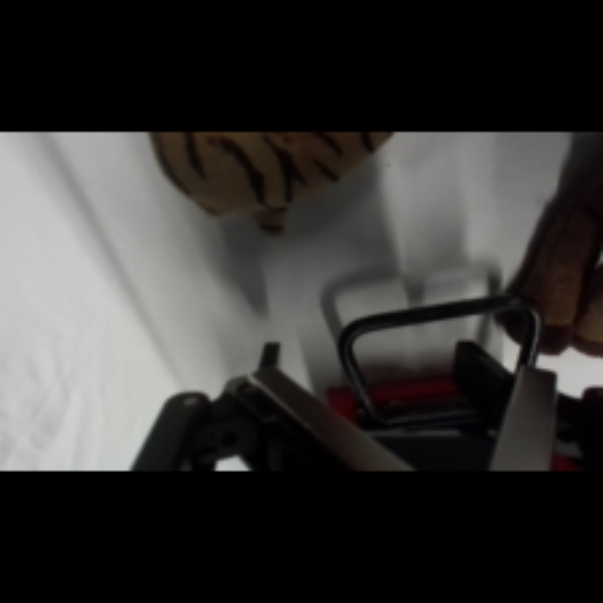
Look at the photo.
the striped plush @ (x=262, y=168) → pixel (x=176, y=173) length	2.6 cm
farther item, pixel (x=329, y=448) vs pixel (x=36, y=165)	pixel (x=36, y=165)
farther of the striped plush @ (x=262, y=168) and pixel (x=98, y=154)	pixel (x=98, y=154)
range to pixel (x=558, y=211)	17.3 cm
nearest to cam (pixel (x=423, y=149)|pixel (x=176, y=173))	pixel (x=176, y=173)
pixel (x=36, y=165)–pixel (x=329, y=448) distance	18.7 cm
